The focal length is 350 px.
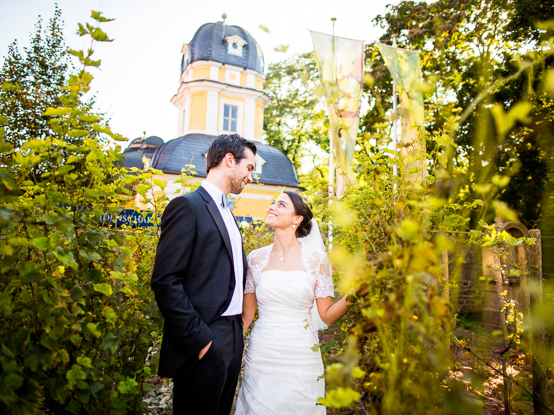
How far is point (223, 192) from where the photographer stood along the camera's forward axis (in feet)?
7.81

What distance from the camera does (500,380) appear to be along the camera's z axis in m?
4.53

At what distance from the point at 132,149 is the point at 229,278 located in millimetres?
25853

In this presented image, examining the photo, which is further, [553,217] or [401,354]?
[553,217]

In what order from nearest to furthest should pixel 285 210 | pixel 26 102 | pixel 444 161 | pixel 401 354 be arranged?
pixel 401 354
pixel 444 161
pixel 285 210
pixel 26 102

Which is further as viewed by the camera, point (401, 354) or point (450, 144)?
point (450, 144)

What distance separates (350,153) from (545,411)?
5187mm

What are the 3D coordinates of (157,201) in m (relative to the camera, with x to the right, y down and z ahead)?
(-0.97, -0.05, 2.89)

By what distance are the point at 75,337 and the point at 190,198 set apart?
0.92 m

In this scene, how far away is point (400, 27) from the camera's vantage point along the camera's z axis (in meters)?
11.9

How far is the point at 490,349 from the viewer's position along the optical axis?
5.97 m

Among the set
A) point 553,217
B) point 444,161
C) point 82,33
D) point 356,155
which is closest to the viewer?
point 82,33

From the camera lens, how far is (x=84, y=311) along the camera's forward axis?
1408mm

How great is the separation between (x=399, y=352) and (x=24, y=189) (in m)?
2.40

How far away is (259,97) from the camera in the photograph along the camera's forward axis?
20352mm

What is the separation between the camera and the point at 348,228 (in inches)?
68.6

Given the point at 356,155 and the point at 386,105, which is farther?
the point at 386,105

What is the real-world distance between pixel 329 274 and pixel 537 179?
8025 mm

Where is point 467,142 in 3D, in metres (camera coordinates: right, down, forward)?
(5.48, -1.88, 10.13)

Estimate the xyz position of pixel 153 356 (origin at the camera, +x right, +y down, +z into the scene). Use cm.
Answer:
(-77, 93, 223)

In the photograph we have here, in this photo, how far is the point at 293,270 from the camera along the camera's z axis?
259 cm

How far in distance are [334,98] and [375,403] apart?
126 cm

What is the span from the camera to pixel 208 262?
1991mm
